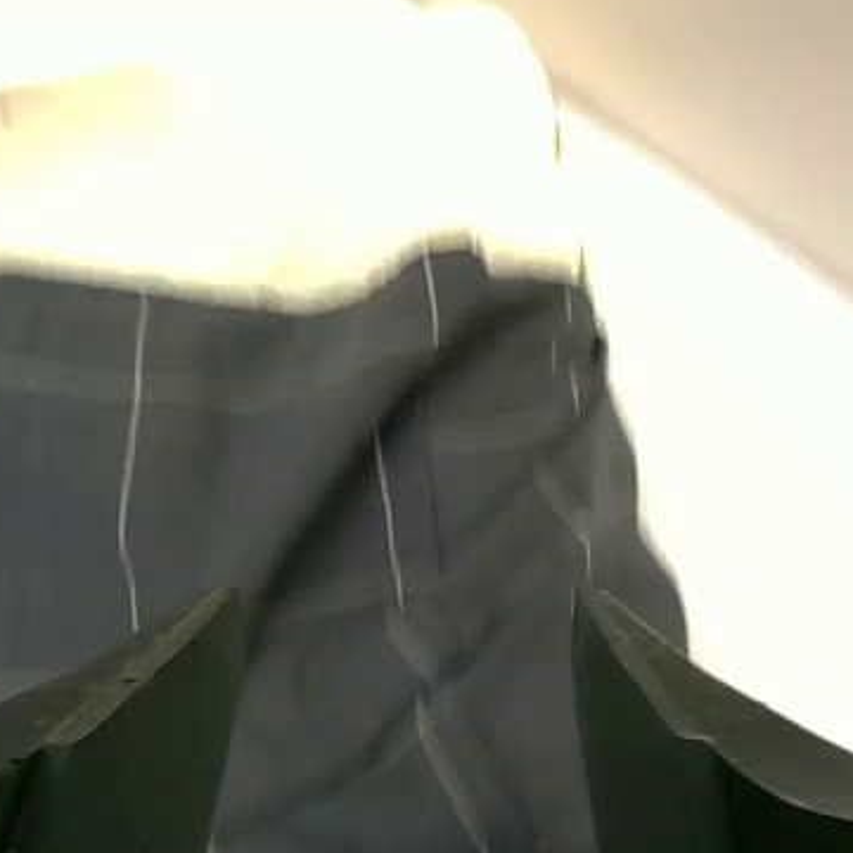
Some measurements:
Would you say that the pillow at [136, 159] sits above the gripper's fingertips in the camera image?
Yes.
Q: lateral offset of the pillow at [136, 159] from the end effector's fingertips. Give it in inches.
Roughly 4.8 inches to the left.
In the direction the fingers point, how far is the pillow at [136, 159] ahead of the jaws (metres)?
Around 0.270 metres to go.
